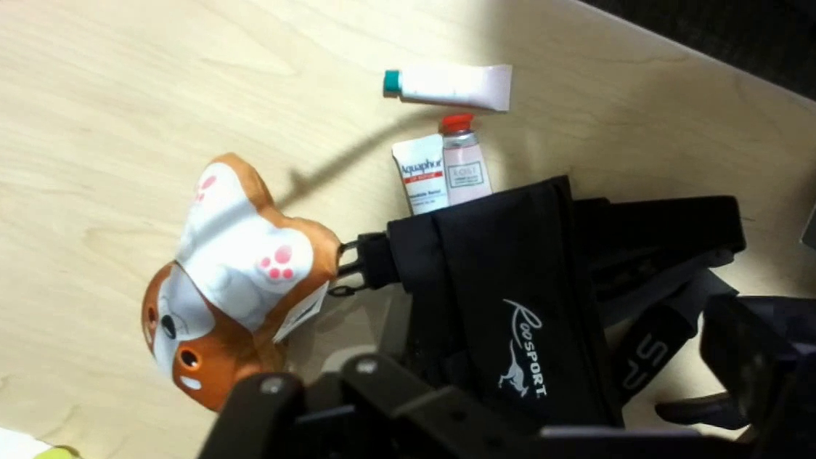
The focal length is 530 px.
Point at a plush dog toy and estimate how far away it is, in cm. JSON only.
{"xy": [238, 291], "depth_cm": 26.1}
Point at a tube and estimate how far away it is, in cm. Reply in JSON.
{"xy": [470, 86], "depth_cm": 28.8}
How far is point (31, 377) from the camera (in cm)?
34.9
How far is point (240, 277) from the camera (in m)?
0.260
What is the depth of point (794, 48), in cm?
98.0
